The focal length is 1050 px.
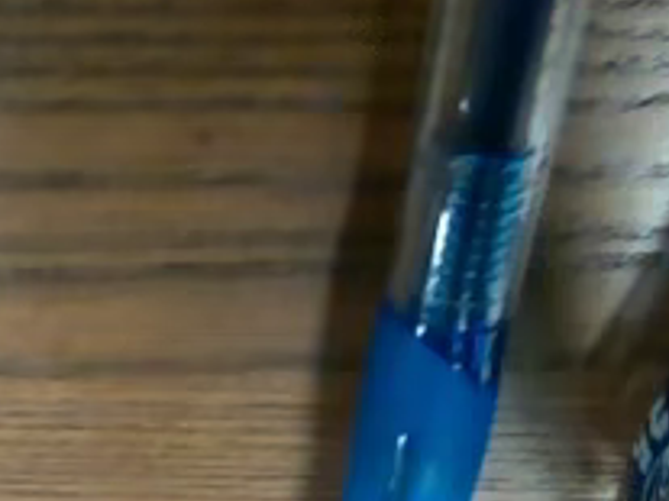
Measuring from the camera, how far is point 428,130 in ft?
0.270

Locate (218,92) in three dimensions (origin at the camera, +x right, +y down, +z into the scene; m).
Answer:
(-0.009, -0.013, 0.084)

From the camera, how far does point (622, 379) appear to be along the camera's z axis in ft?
0.322

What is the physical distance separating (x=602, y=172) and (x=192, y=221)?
3.5cm

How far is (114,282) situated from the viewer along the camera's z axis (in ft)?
0.309

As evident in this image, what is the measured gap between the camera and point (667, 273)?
9.2 centimetres

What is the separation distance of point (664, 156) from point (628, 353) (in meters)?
0.020

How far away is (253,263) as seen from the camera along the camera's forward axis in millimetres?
93

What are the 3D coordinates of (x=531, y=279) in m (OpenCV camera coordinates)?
(0.017, 0.002, 0.093)

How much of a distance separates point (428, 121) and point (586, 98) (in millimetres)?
13

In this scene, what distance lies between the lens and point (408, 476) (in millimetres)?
94

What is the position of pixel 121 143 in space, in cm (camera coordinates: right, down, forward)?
(-1.8, -0.9, 8.7)

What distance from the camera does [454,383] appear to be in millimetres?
89

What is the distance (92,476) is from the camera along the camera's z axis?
108mm

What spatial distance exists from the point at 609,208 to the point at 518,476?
0.031 metres

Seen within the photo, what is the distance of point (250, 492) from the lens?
10.8 cm
